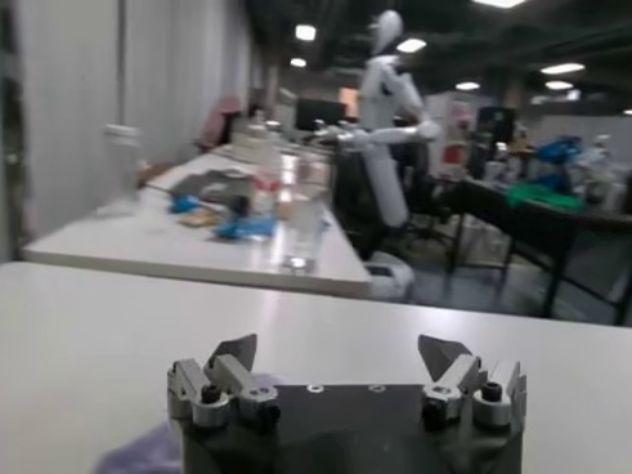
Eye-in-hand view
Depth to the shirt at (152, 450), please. 0.3 m
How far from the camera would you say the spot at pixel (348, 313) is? 0.6 m
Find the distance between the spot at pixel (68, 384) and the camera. 0.4 m
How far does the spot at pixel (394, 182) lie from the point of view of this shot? 2.3 m
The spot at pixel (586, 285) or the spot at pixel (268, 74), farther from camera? The spot at pixel (268, 74)
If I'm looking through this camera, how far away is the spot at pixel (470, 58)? 5.0 m
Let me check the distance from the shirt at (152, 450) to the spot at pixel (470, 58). 5.5 m
